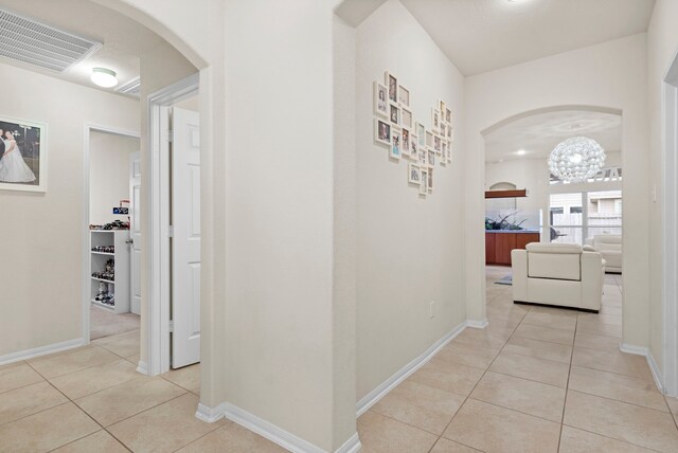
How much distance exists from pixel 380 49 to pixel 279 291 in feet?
5.50

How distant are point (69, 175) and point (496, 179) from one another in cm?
979

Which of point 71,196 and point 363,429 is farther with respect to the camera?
point 71,196

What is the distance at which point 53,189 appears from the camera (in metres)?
3.33

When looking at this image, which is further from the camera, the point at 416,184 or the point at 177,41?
the point at 416,184

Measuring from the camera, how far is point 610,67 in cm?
313

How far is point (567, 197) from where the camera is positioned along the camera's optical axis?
941 cm

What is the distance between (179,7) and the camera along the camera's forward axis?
6.06ft

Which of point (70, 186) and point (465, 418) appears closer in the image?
point (465, 418)

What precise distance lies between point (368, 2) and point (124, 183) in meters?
5.64

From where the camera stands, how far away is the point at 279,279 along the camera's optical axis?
71.0 inches

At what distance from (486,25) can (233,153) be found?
233 centimetres

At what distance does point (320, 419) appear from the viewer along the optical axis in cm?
166

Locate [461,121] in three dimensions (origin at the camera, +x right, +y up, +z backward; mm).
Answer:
(1296, 1117, -3766)

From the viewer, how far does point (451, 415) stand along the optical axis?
204 cm

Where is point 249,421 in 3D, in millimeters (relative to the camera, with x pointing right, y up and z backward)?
(-490, -1069, -1944)

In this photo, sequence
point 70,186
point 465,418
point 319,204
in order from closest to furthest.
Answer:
point 319,204 < point 465,418 < point 70,186

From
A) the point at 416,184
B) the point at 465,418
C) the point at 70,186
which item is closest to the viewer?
the point at 465,418

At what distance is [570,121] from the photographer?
6.12 m

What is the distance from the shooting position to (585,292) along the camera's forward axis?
4344 millimetres

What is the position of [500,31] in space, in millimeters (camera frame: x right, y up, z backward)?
(1344, 1626, -2957)

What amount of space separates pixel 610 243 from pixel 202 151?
848 cm

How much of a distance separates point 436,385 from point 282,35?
7.68 ft
